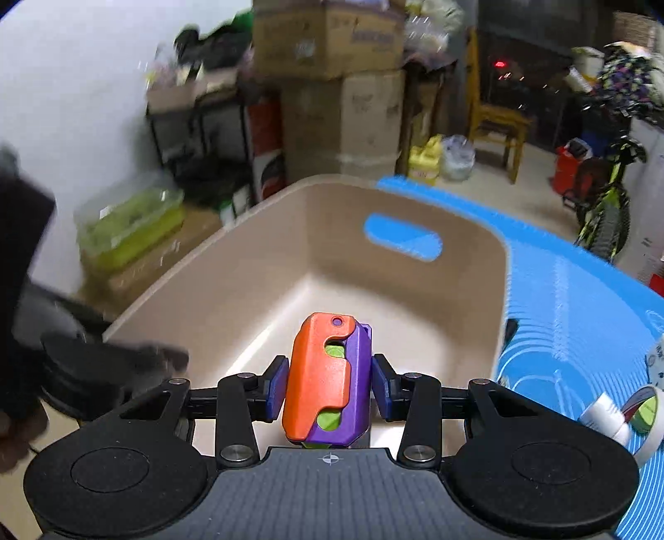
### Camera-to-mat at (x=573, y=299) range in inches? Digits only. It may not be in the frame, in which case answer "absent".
13.0

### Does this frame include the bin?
yes

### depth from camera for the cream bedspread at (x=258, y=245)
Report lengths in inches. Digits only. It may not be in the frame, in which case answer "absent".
absent

